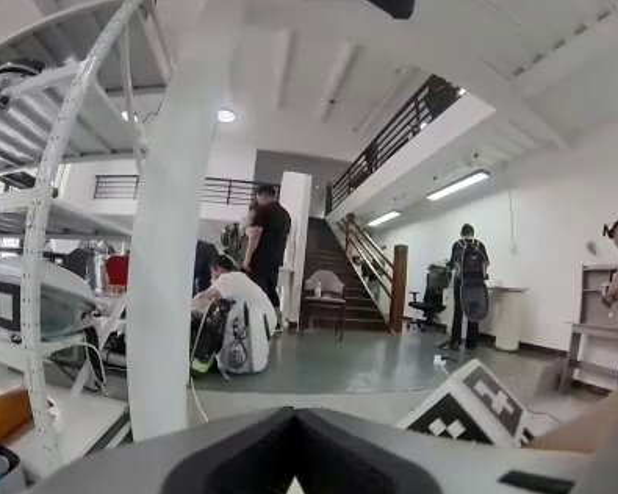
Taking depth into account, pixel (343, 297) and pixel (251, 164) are 4.9 m apart.
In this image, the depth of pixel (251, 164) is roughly 6.1 m.
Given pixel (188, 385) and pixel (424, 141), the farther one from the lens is pixel (424, 141).
